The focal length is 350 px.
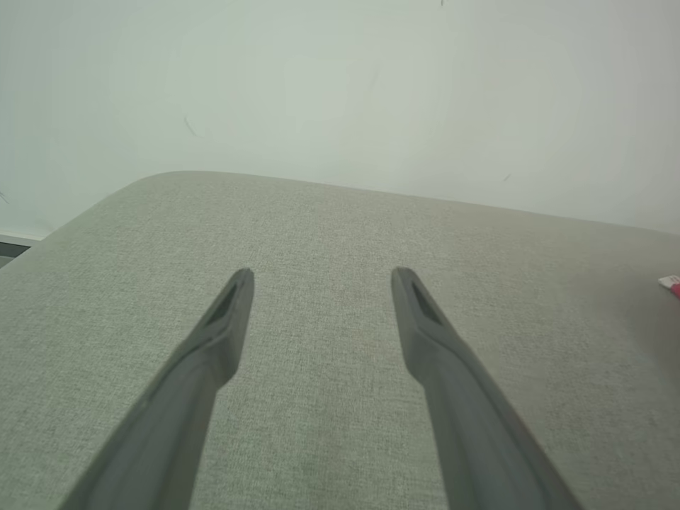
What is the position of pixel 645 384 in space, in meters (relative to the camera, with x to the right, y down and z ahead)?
(0.205, 0.086, 0.225)

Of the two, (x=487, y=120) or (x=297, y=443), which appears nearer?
(x=297, y=443)

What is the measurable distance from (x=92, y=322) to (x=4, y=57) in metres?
0.678

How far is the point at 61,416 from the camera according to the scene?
167 mm

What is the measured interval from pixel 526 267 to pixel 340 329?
0.200m

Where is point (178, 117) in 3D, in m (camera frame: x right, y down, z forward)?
(-0.289, -0.247, 0.598)

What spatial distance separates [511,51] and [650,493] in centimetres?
57.7

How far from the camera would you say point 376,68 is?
55.4cm

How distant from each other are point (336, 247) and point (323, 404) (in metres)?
0.157

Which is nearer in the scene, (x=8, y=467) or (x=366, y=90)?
(x=8, y=467)

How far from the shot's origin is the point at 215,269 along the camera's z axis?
0.273 m

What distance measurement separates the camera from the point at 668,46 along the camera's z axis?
51.7 cm

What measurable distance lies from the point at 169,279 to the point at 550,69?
622mm

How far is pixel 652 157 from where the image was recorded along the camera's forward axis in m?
0.596

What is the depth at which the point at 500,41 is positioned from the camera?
1.737 ft

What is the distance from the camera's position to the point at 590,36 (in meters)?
0.519

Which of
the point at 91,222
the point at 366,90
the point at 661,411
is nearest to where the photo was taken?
the point at 661,411

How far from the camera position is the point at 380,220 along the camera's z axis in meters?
0.376

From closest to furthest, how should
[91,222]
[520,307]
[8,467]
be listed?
1. [8,467]
2. [520,307]
3. [91,222]

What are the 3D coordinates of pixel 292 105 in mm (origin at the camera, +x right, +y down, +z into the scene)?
(-82, -255, 584)

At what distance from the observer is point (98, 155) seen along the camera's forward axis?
634 millimetres

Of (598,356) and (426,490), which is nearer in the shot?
(426,490)

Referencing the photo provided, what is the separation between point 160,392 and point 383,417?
15.3 centimetres
